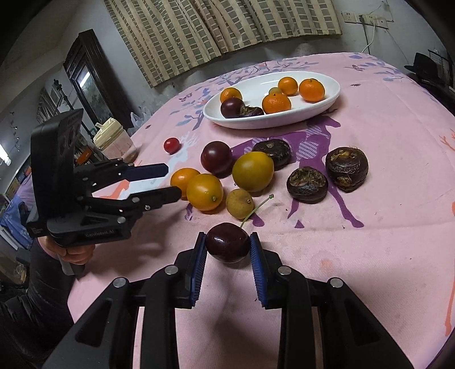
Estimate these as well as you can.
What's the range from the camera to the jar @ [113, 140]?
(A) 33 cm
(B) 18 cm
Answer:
(A)
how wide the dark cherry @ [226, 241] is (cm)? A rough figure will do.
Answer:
3 cm
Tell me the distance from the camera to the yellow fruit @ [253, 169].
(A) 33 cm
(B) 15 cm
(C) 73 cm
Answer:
(B)
